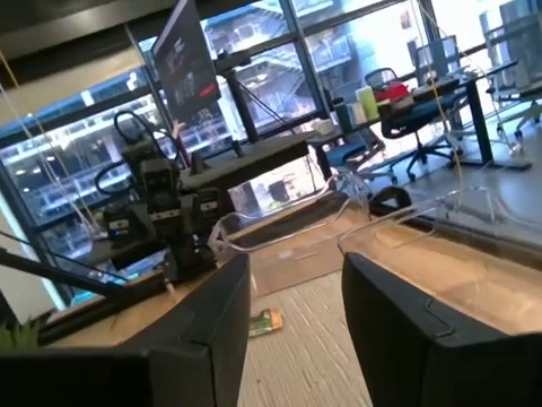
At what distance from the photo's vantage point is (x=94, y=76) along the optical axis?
10.600 feet

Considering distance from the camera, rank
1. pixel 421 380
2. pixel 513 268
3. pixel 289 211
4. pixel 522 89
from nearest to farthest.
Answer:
1. pixel 421 380
2. pixel 513 268
3. pixel 289 211
4. pixel 522 89

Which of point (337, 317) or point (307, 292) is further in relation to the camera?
point (307, 292)

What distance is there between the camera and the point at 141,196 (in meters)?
0.61

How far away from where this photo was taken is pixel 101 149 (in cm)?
337.9

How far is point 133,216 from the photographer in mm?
570

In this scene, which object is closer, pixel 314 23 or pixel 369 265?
pixel 369 265

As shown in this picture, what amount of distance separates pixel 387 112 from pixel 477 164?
4.169 ft

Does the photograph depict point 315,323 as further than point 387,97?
No

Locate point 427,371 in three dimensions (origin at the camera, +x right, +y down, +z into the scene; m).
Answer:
(0.025, 0.027, 0.059)

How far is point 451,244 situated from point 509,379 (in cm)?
53.3

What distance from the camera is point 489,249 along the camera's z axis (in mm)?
468

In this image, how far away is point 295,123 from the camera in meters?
3.74

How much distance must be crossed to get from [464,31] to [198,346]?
16.019ft

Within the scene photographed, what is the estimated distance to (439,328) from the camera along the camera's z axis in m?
0.06

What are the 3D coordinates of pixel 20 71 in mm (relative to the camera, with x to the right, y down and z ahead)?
(-2162, -1136, 3086)

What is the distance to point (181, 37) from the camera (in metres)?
1.19

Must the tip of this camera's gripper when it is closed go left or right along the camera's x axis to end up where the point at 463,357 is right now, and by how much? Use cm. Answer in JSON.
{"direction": "right", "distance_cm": 1.9}

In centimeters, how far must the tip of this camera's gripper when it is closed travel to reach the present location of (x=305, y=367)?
32.0

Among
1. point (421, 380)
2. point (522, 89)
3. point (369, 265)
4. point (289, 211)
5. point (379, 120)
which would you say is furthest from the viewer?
point (522, 89)

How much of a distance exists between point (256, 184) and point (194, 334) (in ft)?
3.94

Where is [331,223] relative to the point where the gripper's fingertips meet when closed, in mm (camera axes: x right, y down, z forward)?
(117, 22, 656)

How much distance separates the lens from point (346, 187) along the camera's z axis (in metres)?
0.86

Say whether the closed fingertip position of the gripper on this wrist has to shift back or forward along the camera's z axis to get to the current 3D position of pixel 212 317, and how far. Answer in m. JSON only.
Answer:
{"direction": "back", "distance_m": 0.042}

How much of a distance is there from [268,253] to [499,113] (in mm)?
3589

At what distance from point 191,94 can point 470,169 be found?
2844mm

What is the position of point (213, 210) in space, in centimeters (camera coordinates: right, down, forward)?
(-9.9, 1.3, 63.4)
